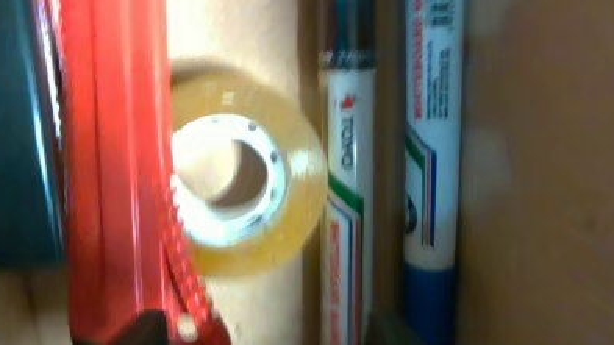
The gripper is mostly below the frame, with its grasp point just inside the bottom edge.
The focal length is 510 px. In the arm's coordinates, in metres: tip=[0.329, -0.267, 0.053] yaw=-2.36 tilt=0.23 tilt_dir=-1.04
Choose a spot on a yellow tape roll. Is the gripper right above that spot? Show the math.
Yellow tape roll: at (249, 236)
Going straight down, the gripper lands at: (245, 238)
Gap right in the image ~ 0.001 m
Gap up in the image ~ 0.001 m
Image right, in the arm's axes = (cos(yaw), sin(yaw)) = (cos(-2.36), sin(-2.36)) = (-0.710, -0.704)
Image up, in the arm's axes = (-sin(yaw), cos(yaw)) = (0.704, -0.710)
Move = gap right * image right + gap up * image up = 0.001 * (-0.710, -0.704) + 0.001 * (0.704, -0.710) = (0.000, -0.001) m
Goal = tip + move = (0.329, -0.267) + (0.000, -0.001) = (0.329, -0.268) m
Distance to move = sqrt(0.000**2 + (-0.001)**2) = 0.001 m
Lined up (within 0.02 m)? 0.001 < 0.02, so yes
